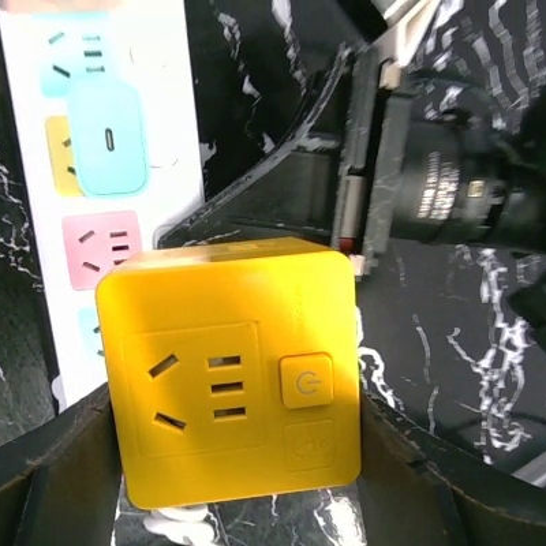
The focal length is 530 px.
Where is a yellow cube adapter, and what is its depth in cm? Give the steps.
Pixel: (230, 337)
Edges: (109, 385), (357, 356)
Span in the image = sqrt((357 - 109)^2 + (385 - 356)^2) = 250 px
Physical span: about 5.8 cm
Distance = focal length * physical span / span in the image = 530 * 5.8 / 250 = 12.3 cm
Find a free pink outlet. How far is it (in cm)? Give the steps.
Pixel: (100, 239)
Edges: (66, 254), (139, 245)
Span in the image = sqrt((139 - 66)^2 + (254 - 245)^2) = 74 px
Physical span: about 3.3 cm
Distance = focal length * physical span / span in the image = 530 * 3.3 / 74 = 23.6 cm
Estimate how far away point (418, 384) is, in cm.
38.7
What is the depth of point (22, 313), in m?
0.264
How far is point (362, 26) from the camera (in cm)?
27.2
